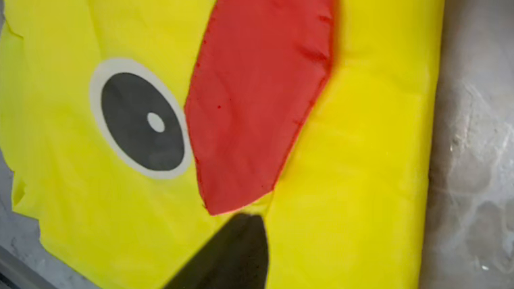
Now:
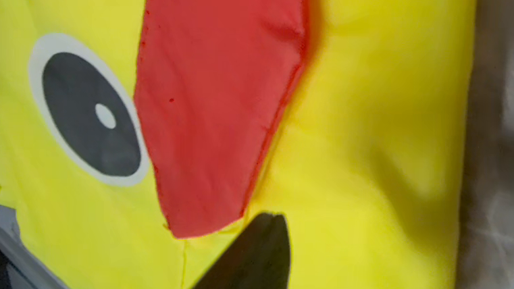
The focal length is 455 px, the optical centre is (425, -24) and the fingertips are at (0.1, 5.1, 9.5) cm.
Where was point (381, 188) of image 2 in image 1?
[377, 163]
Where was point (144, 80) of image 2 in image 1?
[196, 93]
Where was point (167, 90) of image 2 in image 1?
[215, 99]
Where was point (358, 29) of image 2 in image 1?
[366, 54]
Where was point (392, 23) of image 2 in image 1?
[389, 52]
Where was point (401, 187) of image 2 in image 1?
[391, 162]
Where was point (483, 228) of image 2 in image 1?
[443, 188]
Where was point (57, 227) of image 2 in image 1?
[89, 221]
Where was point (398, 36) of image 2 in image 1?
[392, 59]
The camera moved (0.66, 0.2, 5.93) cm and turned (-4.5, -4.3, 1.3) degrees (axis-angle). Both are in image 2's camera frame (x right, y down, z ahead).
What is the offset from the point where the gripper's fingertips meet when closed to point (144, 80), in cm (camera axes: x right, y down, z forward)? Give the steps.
Match in image 1: (196, 93)
Lens distortion: small
With the camera's turn undone = (196, 93) rotated by (4.5, 4.3, -1.3) degrees = (243, 57)
Parallax in x = 243 - 144 = 99 px
Pixels from centre = 243 - 425 = -182 px
Depth = (focal length * move right - pixels from centre * move ahead) / parallax = (455 * 0.66 - (-182) * 5.93) / 99 = (300.3 - (-1079.26)) / 99 = 1379.56 / 99 = 13.9 cm
Right of the camera: about -8.6 cm
Down from the camera: about 3.0 cm
From the fingertips = (right, down, depth) - fingertips = (-8.6, 3.0, 13.9) - (0.1, 5.1, 9.5) = (-8.7, -2.1, 4.4) cm
Would closing now pinch that exact spot? no
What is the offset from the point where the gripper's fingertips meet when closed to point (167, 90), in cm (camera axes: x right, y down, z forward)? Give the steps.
Match in image 1: (215, 99)
Lens distortion: small
With the camera's turn undone = (215, 99) rotated by (4.5, 4.3, -1.3) degrees = (261, 62)
Parallax in x = 261 - 167 = 94 px
Pixels from centre = 261 - 425 = -164 px
Depth = (focal length * move right - pixels from centre * move ahead) / parallax = (455 * 0.66 - (-164) * 5.93) / 94 = (300.3 - (-972.52)) / 94 = 1272.82 / 94 = 13.5 cm
Right of the camera: about -7.7 cm
Down from the camera: about 3.2 cm
From the fingertips = (right, down, depth) - fingertips = (-7.7, 3.2, 13.5) - (0.1, 5.1, 9.5) = (-7.8, -1.9, 4.0) cm
Would closing now pinch that exact spot? no
